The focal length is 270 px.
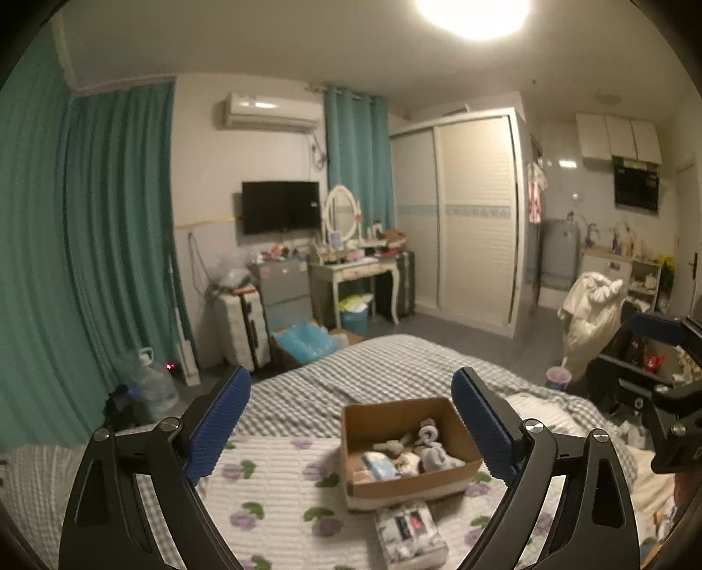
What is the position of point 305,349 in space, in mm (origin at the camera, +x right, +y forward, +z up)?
(-262, 1630, -335)

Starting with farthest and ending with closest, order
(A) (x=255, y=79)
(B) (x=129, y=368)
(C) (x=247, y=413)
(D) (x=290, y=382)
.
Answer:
(A) (x=255, y=79), (B) (x=129, y=368), (D) (x=290, y=382), (C) (x=247, y=413)

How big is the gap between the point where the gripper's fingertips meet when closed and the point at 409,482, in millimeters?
311

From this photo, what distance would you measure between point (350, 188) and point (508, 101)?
2073 mm

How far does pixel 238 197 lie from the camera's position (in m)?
1.933

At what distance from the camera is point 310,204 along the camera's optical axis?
7.533 ft

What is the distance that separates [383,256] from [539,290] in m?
2.098

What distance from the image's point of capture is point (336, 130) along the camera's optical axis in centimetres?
229.4

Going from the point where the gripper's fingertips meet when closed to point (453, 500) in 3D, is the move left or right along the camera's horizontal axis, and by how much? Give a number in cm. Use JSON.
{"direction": "right", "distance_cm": 18.4}

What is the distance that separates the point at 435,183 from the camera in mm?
2442

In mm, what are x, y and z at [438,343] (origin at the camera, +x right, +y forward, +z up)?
(778, 2199, -417)

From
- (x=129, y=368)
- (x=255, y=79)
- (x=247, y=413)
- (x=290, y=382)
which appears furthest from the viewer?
(x=255, y=79)

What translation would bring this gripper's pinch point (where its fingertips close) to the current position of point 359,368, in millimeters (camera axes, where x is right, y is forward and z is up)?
(34, 634, -179)

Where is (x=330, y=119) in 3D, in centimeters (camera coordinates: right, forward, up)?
(-17.2, 224.1, 170.9)

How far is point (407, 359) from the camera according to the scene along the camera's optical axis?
78.3 cm

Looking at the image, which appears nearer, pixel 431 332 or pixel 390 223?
pixel 431 332

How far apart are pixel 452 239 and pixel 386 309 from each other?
97.4 cm

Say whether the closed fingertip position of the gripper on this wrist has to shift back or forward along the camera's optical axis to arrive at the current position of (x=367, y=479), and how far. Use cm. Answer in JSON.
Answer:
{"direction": "forward", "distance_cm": 25.6}

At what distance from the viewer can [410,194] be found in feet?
8.910

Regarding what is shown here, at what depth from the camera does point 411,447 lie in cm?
48.3

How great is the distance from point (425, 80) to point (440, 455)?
302.3 centimetres

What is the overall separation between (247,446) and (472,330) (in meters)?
2.370

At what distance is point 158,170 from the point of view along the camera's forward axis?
4.978 ft

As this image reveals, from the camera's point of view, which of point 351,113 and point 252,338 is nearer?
point 252,338

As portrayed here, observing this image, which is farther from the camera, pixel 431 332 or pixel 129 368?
pixel 431 332

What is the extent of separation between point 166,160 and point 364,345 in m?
1.935

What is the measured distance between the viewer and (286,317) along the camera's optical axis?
1.988m
